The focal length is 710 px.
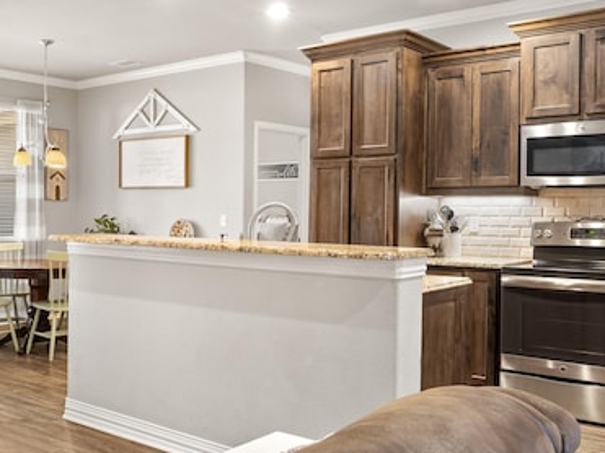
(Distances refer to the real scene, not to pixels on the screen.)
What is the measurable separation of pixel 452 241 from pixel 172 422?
262 centimetres

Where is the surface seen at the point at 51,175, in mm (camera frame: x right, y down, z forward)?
(-2875, -587, 7839)

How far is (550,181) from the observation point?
4.81 meters

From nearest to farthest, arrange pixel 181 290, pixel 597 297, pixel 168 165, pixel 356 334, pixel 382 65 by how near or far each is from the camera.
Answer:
pixel 356 334
pixel 181 290
pixel 597 297
pixel 382 65
pixel 168 165

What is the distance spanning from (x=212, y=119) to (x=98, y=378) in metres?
3.65

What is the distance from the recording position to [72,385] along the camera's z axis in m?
4.02

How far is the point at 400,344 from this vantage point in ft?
9.49

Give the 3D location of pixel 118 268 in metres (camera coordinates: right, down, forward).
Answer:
(-1.00, 0.23, 3.78)

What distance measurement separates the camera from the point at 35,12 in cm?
525

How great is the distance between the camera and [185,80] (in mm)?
7222

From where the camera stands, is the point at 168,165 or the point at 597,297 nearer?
the point at 597,297

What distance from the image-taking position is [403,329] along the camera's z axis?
2904mm

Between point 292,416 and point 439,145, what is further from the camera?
point 439,145

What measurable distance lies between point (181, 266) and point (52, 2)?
2.69m

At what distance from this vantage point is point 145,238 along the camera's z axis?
3658 millimetres

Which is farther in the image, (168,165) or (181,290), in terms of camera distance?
(168,165)

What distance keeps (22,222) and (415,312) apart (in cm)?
572

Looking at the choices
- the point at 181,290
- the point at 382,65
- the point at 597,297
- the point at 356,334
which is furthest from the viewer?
the point at 382,65

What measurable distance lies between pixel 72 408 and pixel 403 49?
3271mm

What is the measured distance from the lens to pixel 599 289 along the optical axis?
14.2ft

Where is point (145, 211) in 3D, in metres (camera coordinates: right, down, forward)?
(-1.71, -0.17, 7.58)

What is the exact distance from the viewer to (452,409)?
106 centimetres

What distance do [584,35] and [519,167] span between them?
0.92 meters
